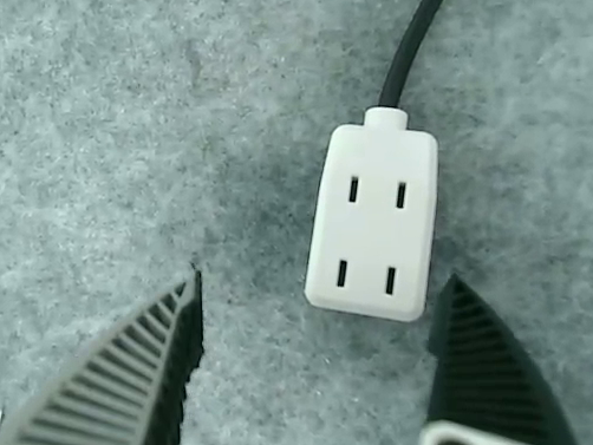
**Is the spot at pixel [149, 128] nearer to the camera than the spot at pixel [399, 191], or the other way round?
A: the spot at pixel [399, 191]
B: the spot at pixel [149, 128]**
A: the spot at pixel [399, 191]

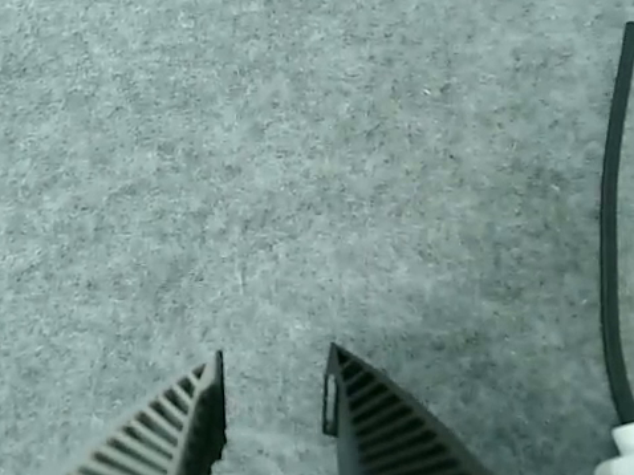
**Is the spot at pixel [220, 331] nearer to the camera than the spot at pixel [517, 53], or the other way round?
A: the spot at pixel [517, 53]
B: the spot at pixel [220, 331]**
B: the spot at pixel [220, 331]

